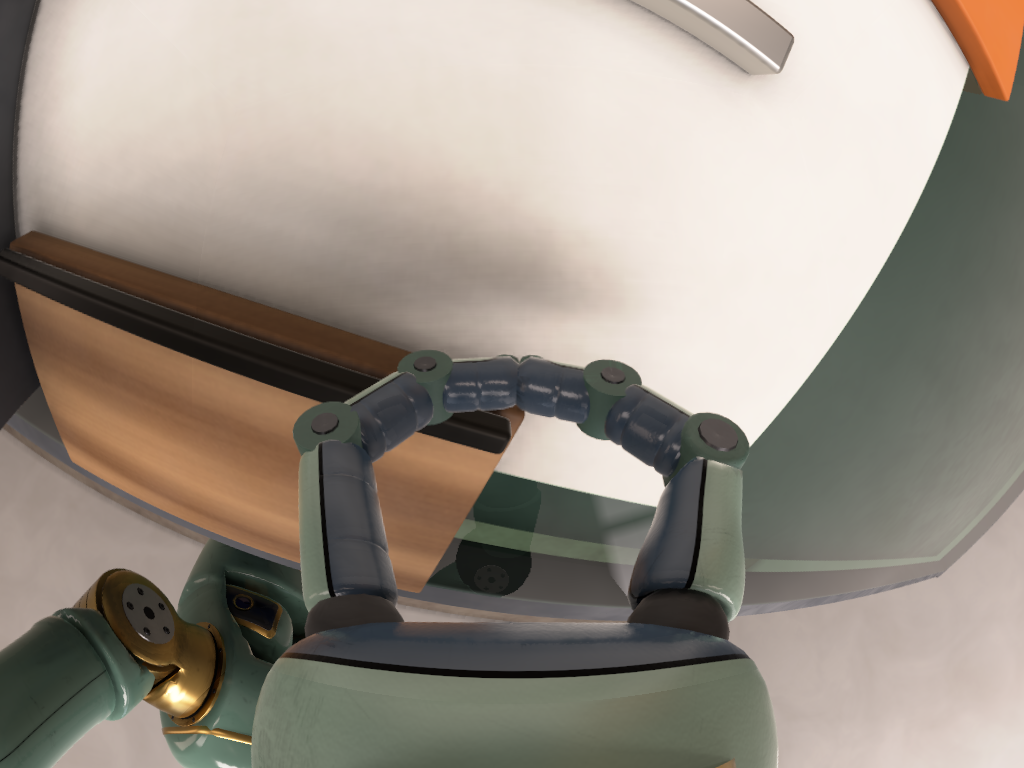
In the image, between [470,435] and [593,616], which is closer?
[470,435]

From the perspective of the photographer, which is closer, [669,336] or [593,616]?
[669,336]

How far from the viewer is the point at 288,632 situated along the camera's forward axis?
335 mm

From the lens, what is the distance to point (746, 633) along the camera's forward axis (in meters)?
1.836

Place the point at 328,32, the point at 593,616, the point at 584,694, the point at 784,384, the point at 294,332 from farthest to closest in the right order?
the point at 593,616, the point at 784,384, the point at 294,332, the point at 328,32, the point at 584,694

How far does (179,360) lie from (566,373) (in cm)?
10.8

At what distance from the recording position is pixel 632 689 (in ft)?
0.083

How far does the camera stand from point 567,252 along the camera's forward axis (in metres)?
0.097

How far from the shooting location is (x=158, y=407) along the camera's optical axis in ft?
0.329

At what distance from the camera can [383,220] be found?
0.294 feet

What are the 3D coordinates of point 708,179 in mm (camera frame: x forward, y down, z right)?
(85, -51, 49)

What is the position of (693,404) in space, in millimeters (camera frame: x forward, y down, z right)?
(128, 7, 61)

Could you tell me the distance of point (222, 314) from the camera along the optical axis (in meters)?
0.087

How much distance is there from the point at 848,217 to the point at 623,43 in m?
0.086

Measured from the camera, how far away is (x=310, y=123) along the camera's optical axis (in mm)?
73

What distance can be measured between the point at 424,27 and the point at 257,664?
443 millimetres

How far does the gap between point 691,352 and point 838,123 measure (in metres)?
0.086

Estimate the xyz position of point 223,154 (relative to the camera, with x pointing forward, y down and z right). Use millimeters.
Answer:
(74, -58, -73)

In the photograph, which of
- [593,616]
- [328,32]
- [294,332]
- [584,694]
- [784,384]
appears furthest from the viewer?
[593,616]

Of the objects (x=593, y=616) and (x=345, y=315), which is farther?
(x=593, y=616)

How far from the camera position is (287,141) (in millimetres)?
75

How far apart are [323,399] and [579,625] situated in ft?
0.248

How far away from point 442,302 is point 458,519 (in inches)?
2.93
